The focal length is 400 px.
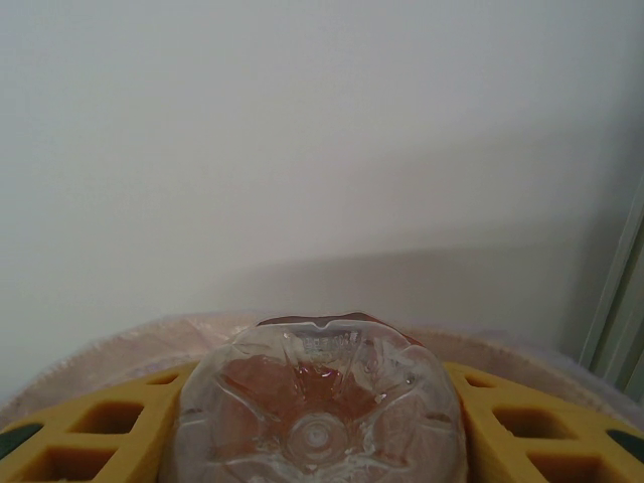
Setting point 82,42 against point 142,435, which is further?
point 82,42

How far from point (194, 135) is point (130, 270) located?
17.1cm

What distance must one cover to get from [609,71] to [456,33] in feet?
0.332

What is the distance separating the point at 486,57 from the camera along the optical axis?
0.824ft

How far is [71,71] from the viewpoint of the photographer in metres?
0.280

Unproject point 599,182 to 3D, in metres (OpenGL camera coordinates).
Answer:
(0.208, 0.042, -0.293)

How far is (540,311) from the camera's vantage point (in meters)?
0.373

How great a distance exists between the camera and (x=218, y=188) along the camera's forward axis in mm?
327

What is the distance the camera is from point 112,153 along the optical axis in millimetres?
317

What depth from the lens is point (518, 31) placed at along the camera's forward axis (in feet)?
0.790

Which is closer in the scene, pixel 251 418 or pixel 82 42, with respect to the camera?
pixel 251 418

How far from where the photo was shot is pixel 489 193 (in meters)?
0.307

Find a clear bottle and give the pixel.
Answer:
(317, 397)

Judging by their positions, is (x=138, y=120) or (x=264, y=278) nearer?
(x=138, y=120)

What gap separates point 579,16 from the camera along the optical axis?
233 millimetres

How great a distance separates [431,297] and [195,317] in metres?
0.253

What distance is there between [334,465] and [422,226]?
28.4cm

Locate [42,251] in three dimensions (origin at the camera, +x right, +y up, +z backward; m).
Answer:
(-0.274, -0.012, -0.389)
